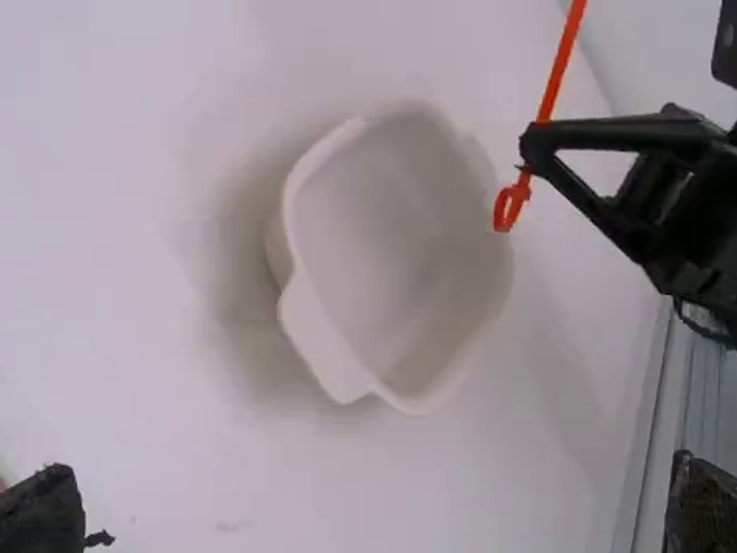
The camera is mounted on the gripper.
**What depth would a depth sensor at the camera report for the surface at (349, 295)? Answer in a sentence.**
The estimated depth of the surface at (349, 295) from the camera is 33.7 cm.

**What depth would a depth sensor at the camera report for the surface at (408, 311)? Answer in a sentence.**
The estimated depth of the surface at (408, 311) from the camera is 37.2 cm.

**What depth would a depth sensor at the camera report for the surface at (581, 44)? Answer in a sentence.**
The estimated depth of the surface at (581, 44) from the camera is 86.1 cm.

